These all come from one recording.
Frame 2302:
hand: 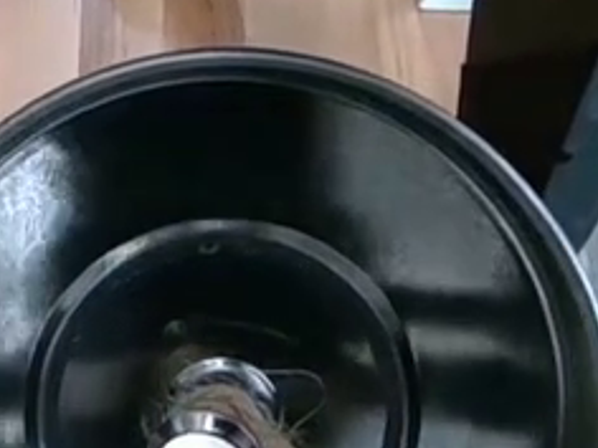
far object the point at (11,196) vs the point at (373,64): The point at (373,64).
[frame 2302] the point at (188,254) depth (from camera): 3.6 inches.
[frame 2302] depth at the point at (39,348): 3.5 inches.
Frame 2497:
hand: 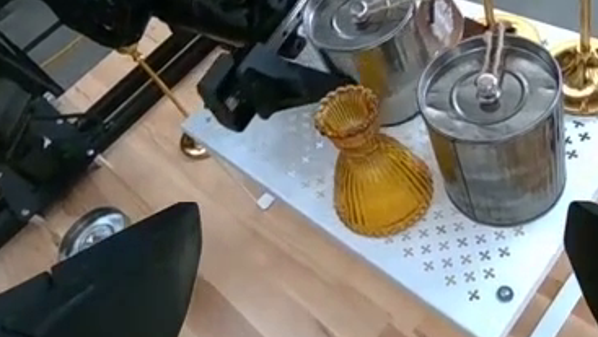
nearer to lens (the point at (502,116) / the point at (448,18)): The point at (502,116).
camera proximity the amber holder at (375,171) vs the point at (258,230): The amber holder at (375,171).
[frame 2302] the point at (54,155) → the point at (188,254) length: 0.7 inches.
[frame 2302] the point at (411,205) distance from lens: 3.6 inches.
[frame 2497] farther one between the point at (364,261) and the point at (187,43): The point at (187,43).
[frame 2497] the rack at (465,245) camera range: 12.6 inches.
